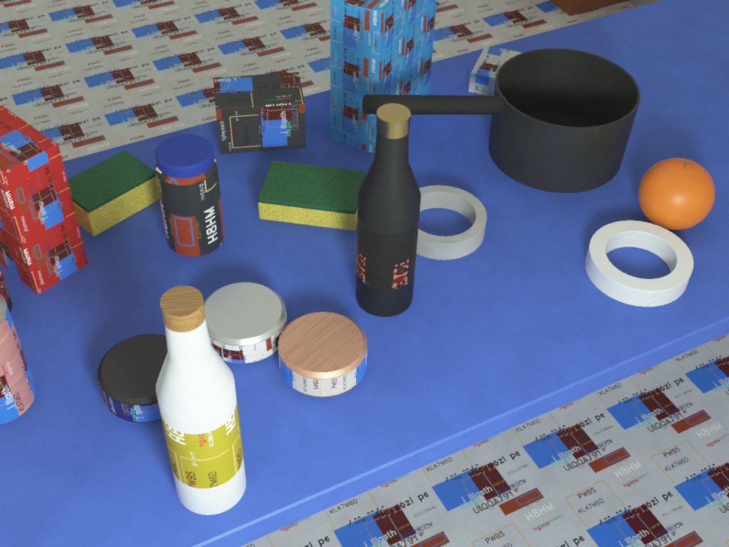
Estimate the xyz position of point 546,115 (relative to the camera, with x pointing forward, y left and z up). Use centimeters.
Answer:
(123.1, -23.6, 20.5)

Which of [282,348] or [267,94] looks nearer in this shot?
[282,348]

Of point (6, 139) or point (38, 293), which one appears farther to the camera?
point (38, 293)

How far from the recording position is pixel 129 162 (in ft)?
3.557

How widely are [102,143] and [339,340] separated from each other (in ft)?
4.738

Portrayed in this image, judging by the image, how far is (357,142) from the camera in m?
1.173

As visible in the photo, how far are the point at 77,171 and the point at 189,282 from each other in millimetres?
244

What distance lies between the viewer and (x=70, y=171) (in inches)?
44.65

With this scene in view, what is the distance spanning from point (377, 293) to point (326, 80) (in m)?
1.523

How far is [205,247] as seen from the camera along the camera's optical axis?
3.346ft

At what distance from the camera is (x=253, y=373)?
3.010ft

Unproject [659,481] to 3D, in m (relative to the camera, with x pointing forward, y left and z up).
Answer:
(1.556, -0.485, -0.341)

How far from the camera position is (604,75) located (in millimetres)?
1173

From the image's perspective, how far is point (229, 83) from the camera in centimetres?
115.7

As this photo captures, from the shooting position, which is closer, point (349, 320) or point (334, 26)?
point (349, 320)

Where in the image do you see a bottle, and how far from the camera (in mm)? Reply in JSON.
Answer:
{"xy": [198, 409], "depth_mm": 708}

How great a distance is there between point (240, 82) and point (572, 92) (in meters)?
0.422

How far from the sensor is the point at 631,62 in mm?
1337

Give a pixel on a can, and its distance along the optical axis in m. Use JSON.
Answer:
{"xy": [245, 322], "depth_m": 0.918}
